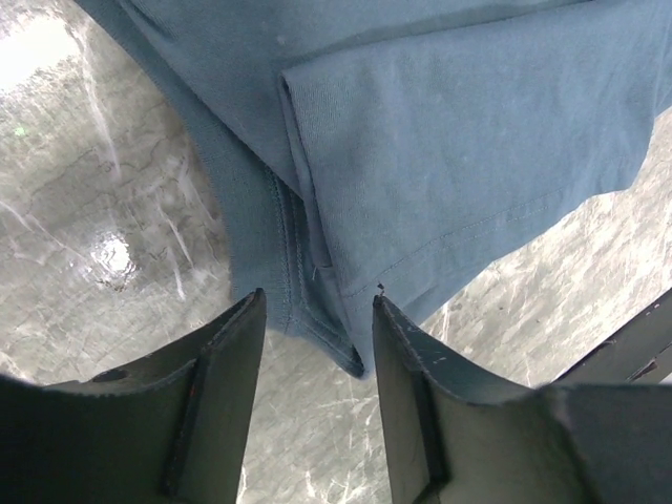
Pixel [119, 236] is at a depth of 15.1 cm.
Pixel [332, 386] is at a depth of 23.0 cm.
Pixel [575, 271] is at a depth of 27.9 cm.
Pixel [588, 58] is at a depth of 17.6 cm.
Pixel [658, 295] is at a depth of 34.4 cm.
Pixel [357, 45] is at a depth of 14.5 cm.
